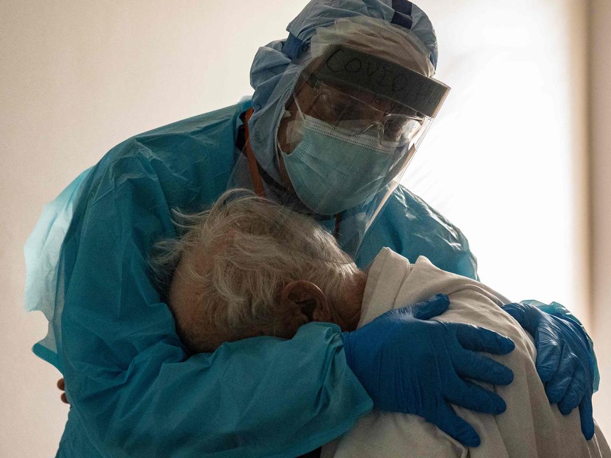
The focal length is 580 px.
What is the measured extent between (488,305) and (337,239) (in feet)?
1.14

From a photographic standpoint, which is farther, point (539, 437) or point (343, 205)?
point (343, 205)

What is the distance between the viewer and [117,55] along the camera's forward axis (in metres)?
1.77

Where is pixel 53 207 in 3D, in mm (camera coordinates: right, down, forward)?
(-608, -53, 1410)

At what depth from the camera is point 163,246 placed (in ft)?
3.43

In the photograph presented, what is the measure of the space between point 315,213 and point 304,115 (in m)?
0.19

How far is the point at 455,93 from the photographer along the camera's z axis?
2670mm

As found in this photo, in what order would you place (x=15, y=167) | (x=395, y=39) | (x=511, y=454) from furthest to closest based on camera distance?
(x=15, y=167) → (x=395, y=39) → (x=511, y=454)

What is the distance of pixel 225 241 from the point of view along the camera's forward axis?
3.09 ft

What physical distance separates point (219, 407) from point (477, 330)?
1.29 ft

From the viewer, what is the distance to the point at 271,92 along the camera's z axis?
1182 millimetres

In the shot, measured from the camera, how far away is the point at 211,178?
1.19m

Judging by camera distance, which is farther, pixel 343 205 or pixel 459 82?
pixel 459 82

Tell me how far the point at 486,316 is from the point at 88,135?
4.34ft

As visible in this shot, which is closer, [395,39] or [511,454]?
[511,454]

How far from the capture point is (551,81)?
311 cm

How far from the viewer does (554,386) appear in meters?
0.88

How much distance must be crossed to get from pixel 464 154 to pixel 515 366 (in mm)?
2031

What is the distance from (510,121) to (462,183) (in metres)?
0.50

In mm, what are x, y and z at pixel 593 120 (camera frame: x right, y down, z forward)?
(1617, -610, 3277)

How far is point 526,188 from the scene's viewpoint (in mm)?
3002

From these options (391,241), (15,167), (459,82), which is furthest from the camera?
(459,82)

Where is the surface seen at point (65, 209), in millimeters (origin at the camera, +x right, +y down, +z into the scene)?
(-570, -46, 1388)
